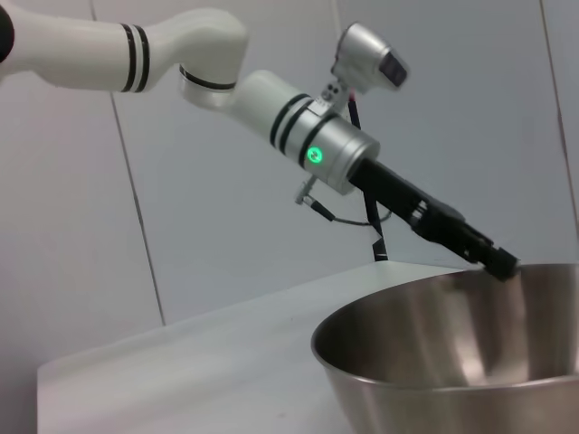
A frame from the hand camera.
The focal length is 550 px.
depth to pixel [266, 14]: 37.6in
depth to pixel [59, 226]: 32.8in
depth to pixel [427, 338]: 17.3in
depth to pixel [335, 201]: 40.0in
